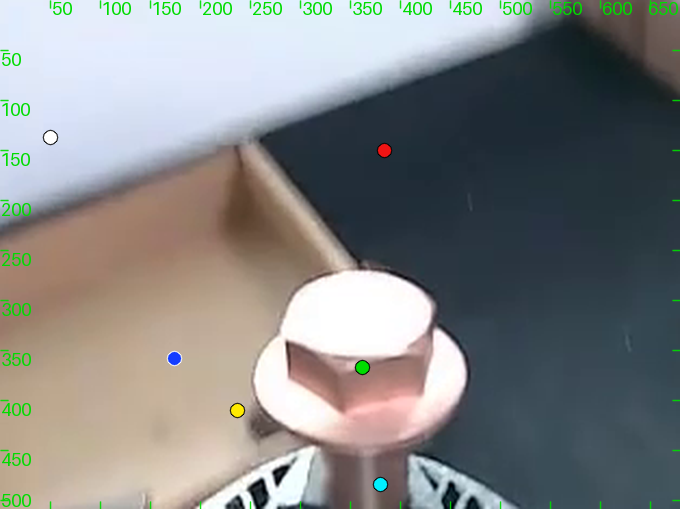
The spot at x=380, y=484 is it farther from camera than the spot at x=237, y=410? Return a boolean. false
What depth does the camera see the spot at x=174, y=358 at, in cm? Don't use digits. thirty-nine centimetres
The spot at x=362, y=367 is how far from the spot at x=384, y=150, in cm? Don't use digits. thirty-eight centimetres
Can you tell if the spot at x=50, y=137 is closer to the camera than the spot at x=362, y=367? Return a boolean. false
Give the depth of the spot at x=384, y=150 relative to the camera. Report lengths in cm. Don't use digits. forty-seven centimetres
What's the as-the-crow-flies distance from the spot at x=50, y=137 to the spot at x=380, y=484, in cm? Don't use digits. thirty-seven centimetres
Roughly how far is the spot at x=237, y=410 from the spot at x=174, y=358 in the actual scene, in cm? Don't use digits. four centimetres
